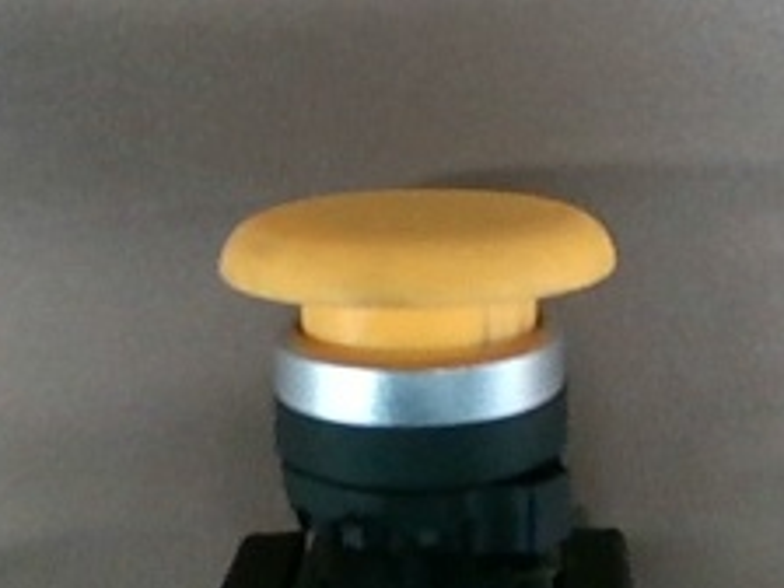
the tiny orange-capped button seen at x=397, y=274 length:
0.04m
